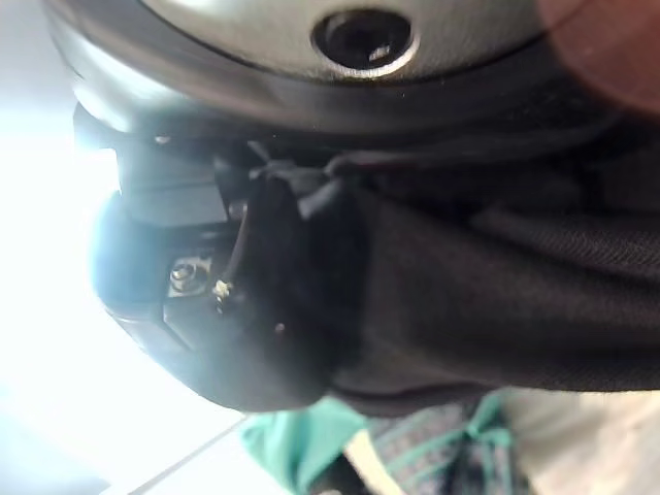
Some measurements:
**Find the distance between pixel [630, 153] and the camera. (in meters)**
0.066 meters.

**How far is pixel [281, 299] from me, looking through this camera (meters)?**
0.071 meters.

**Straight-line distance, pixel [599, 255] to pixel [540, 383] (meters)?**
0.032 meters.

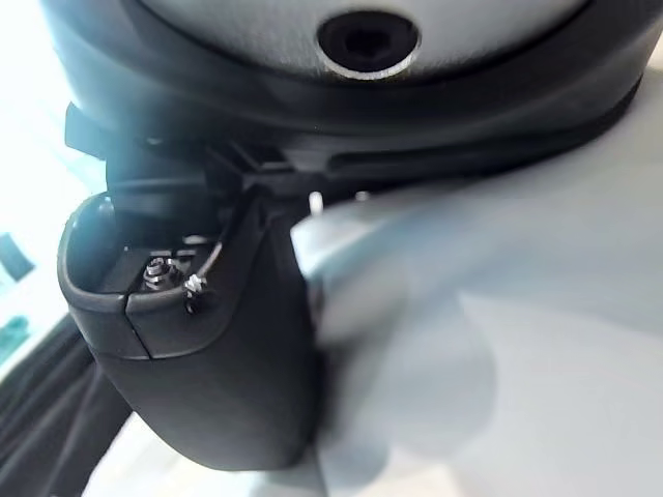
**Find the distance between pixel [599, 320] and the camera. (in meters)**
0.063 meters.

**How far is pixel [474, 218] from me, looking through this camera (meters)?**
0.090 meters.

**Straight-line distance, pixel [525, 354] to pixel [474, 218] (meters)?**
0.040 meters.

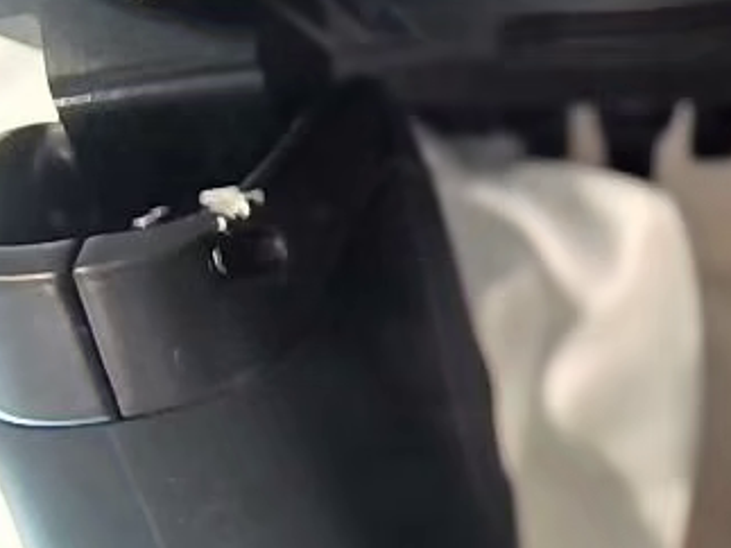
**Find the distance between pixel [59, 150] and the camera. (in meters)**
0.068 meters.

**How far is pixel [372, 349] from me, looking through this camera (meters)?**
0.063 meters.

**Straight-line distance, pixel [625, 41] to pixel [59, 150] (meters)?**
0.053 meters.

